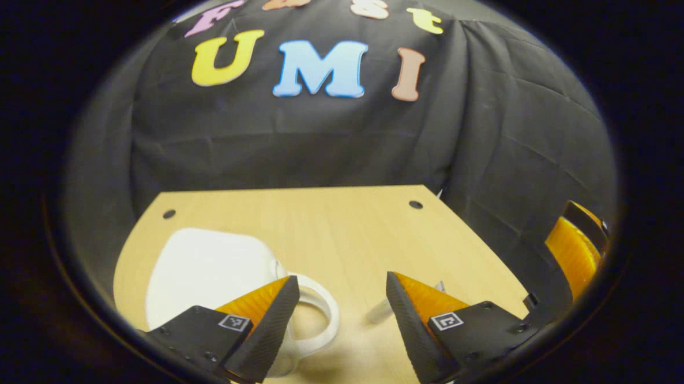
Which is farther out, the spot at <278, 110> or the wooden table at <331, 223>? The spot at <278, 110> is farther.
